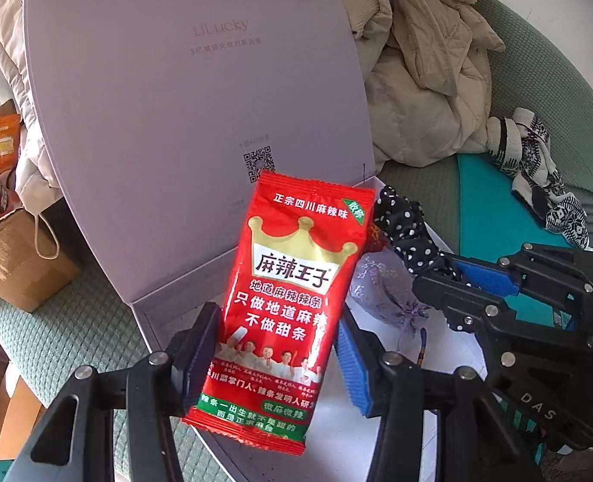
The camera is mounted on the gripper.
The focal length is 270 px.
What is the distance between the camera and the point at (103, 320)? 0.206 m
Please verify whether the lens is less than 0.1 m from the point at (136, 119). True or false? False
